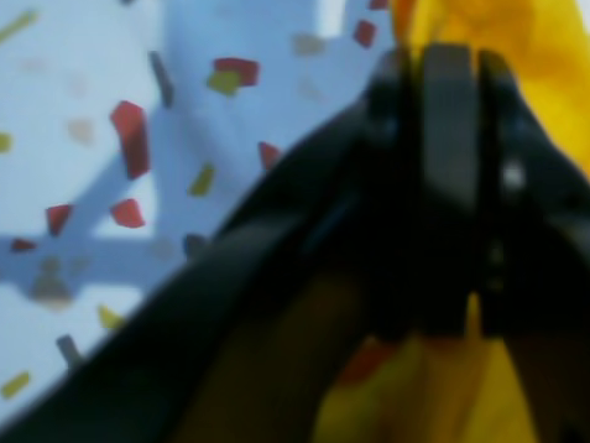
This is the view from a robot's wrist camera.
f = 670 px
(1) How far does point (x=76, y=239) sit from point (x=6, y=345)?
A. 12 millimetres
B. 62 millimetres
C. 36 millimetres
D. 21 millimetres
Solution: C
(2) I need to know which of point (x=457, y=175) and point (x=6, y=345) is farther from the camera.
A. point (x=457, y=175)
B. point (x=6, y=345)
Solution: B
(3) Report the depth value at point (x=356, y=69).
A. 298 millimetres
B. 179 millimetres
Solution: B
(4) I'd like the distance from the camera to point (x=63, y=250).
A. 614 millimetres
B. 205 millimetres
C. 355 millimetres
D. 118 millimetres
Solution: B
(5) Pick the farther one: point (x=194, y=329) or point (x=76, y=239).
A. point (x=76, y=239)
B. point (x=194, y=329)
Solution: A
